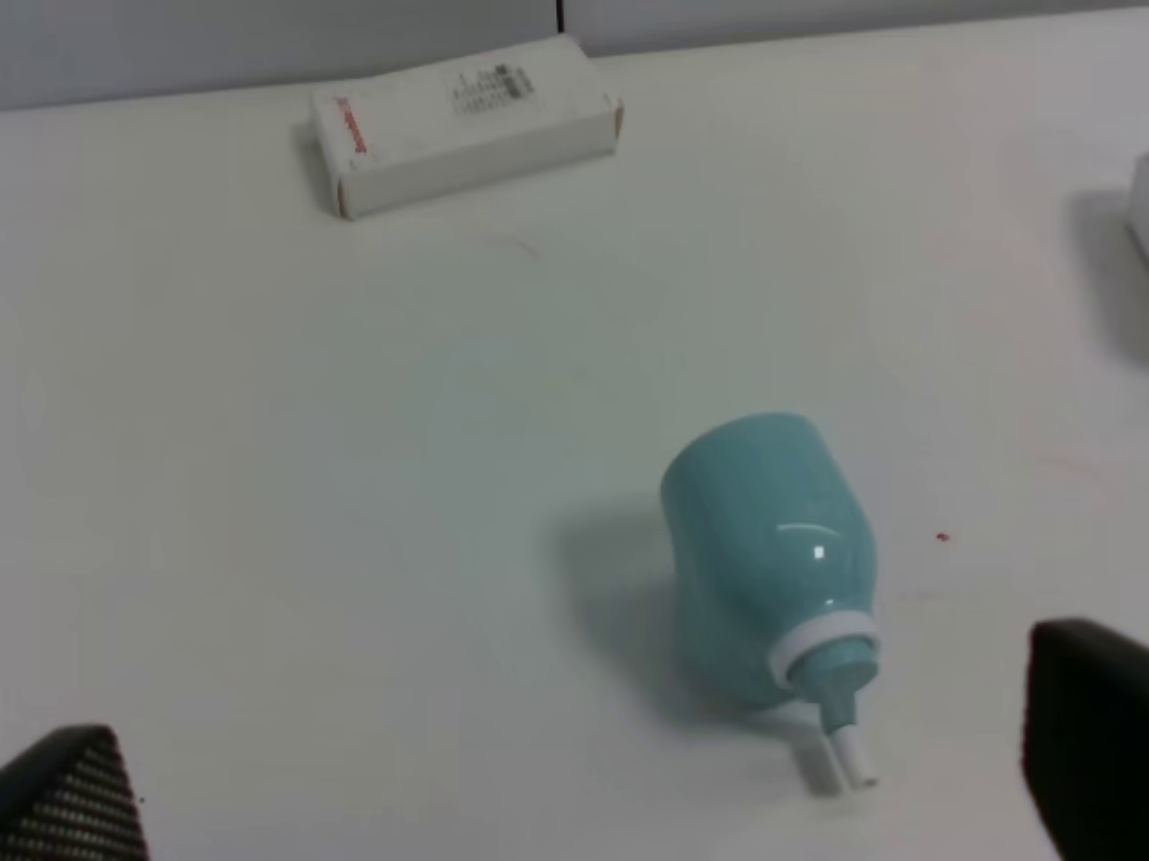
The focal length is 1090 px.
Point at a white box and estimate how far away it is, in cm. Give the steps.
Location: (456, 124)
Edges: (324, 156), (604, 84)
Span in pixels = √((604 - 324)² + (156 - 84)²) = 289 px
Real span ≈ 15.6 cm
Distance from the camera = focal length × real span / span in pixels = 1090 × 15.6 / 289 = 58.8 cm
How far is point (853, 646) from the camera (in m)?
0.32
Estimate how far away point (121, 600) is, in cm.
42.4
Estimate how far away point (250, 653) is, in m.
0.41
